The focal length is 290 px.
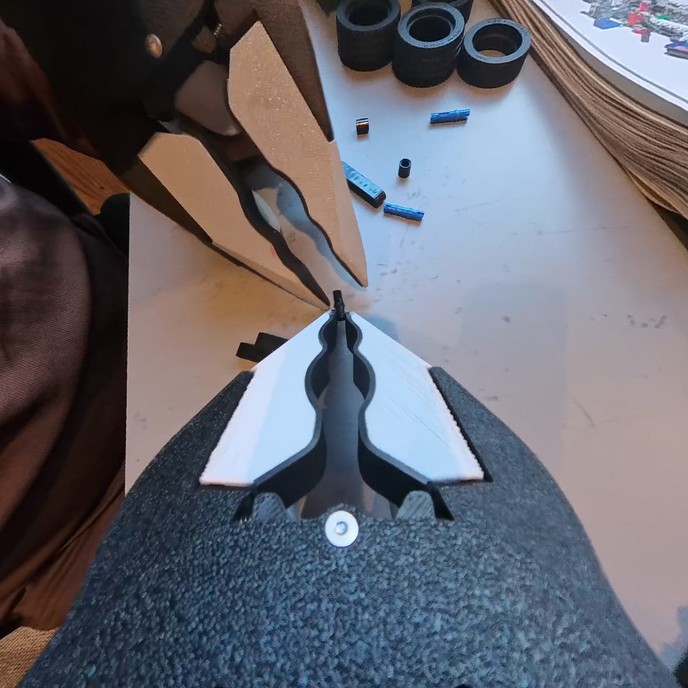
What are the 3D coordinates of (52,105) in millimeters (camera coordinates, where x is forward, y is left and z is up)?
(207, 209, 171)

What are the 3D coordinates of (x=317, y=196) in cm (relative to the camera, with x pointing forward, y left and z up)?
(12.2, 1.1, 6.2)

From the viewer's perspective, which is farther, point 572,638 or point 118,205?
point 118,205

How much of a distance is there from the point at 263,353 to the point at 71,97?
0.12m

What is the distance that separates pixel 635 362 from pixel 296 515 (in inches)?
7.10

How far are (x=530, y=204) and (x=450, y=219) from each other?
0.154ft

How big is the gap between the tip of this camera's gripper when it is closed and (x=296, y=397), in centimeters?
7.5

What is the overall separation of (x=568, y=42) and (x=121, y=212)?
1.360 ft

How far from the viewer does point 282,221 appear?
0.18 metres

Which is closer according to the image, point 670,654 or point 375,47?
point 670,654

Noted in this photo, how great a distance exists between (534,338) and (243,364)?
0.509ft

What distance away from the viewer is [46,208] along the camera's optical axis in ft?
0.72

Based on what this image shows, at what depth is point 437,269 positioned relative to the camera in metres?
0.16

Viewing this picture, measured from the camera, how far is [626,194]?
16.6 cm

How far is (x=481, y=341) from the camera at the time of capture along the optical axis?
5.97 inches

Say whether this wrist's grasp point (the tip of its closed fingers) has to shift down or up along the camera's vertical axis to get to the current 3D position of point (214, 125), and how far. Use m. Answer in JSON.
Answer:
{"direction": "up", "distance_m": 0.086}

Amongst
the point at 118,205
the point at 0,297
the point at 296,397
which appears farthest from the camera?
the point at 118,205

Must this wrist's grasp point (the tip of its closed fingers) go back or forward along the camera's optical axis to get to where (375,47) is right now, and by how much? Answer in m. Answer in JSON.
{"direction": "forward", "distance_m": 0.042}

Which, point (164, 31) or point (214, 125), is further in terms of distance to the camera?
point (214, 125)

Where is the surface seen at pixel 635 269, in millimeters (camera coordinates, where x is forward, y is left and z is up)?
(154, -155, 40)

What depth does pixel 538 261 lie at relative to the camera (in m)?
0.16

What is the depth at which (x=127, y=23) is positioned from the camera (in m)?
0.09

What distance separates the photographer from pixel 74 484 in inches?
7.59

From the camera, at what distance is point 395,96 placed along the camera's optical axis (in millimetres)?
201

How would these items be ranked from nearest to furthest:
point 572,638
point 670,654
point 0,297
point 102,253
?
point 572,638 → point 670,654 → point 0,297 → point 102,253

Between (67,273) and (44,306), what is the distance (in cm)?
3.0

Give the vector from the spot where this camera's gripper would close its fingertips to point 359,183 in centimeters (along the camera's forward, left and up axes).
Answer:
(2.3, -1.0, 8.4)
